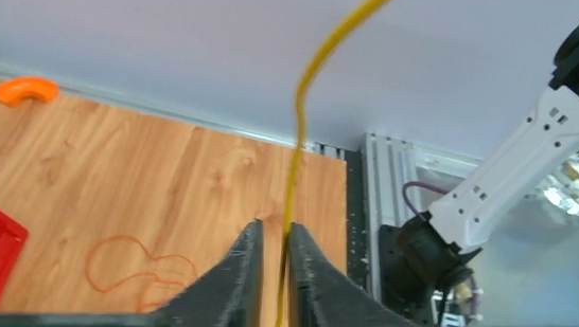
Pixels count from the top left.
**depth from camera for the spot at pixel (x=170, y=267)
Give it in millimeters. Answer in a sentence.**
The camera sees the spot at pixel (x=170, y=267) at a depth of 573 millimeters.

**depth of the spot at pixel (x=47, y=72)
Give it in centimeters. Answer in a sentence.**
The spot at pixel (x=47, y=72) sits 80.8 centimeters from the camera.

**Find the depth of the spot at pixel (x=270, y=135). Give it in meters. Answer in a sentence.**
The z-distance from the camera to the spot at pixel (x=270, y=135) is 0.855 meters.

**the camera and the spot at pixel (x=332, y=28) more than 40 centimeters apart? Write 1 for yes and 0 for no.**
1

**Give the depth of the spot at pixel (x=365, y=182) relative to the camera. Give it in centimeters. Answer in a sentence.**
The z-distance from the camera to the spot at pixel (x=365, y=182) is 77.5 centimeters.

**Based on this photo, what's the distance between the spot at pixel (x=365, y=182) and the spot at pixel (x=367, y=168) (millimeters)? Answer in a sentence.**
Measured point to point, the spot at pixel (x=365, y=182) and the spot at pixel (x=367, y=168) are 29 millimeters apart.

